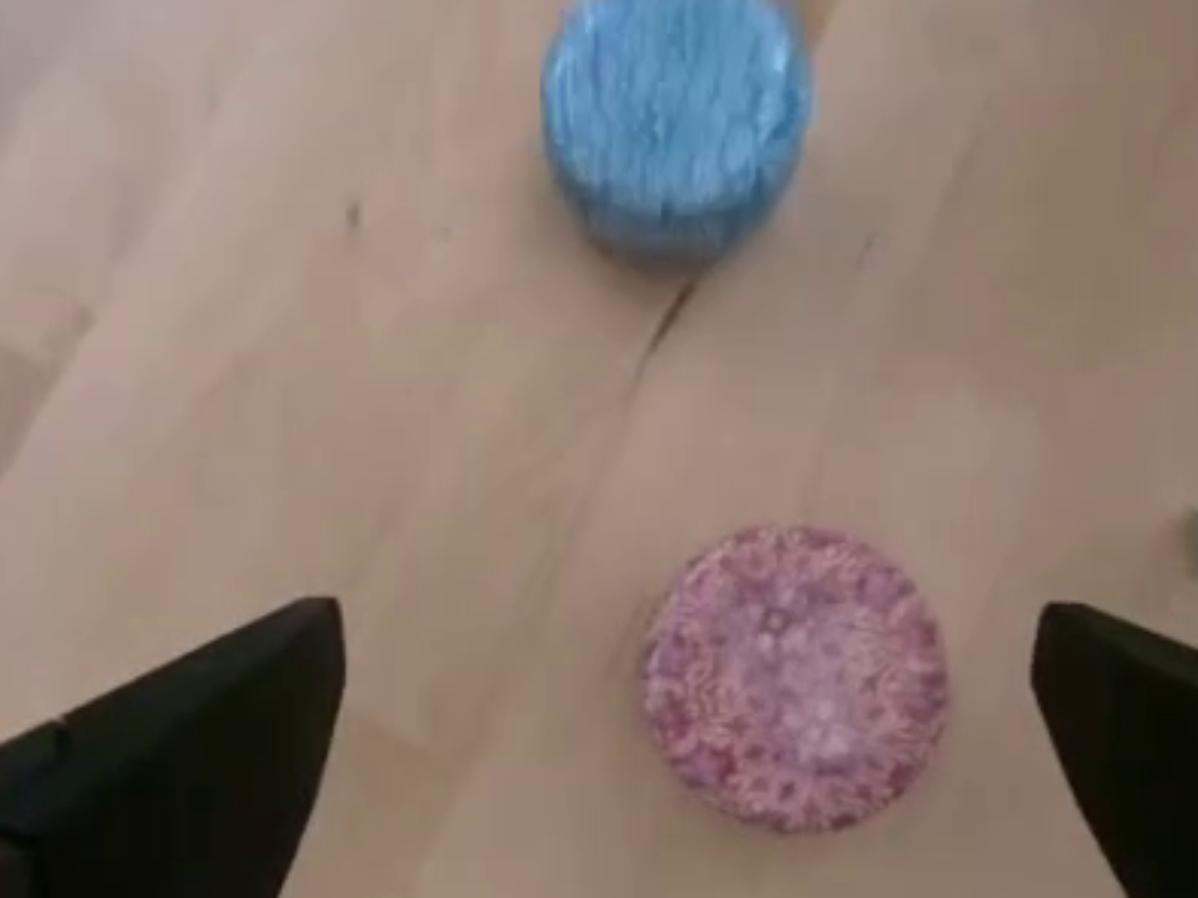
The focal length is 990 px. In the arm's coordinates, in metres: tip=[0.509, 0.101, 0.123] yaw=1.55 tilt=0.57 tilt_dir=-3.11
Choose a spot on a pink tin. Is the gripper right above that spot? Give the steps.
Pink tin: at (796, 675)
Where the gripper would land: (678, 670)
Gap right in the image ≈ 0.024 m
Gap up in the image ≈ -0.002 m
Image right, in the arm's axes = (cos(yaw), sin(yaw)) = (cos(1.55), sin(1.55)) = (0.021, 1.000)
Image up, in the arm's axes = (-sin(yaw), cos(yaw)) = (-1.000, 0.021)
Move = gap right · image right + gap up · image up = 0.024 · (0.021, 1.000) + (-0.002) · (-1.000, 0.021) = (0.003, 0.024) m
Goal = tip + move = (0.509, 0.101) + (0.003, 0.024) = (0.512, 0.125) m
Length of the move = √(0.003² + 0.024²) = 0.024 m
Lined up (within 0.02 m)? 0.024 ≥ 0.02, so no
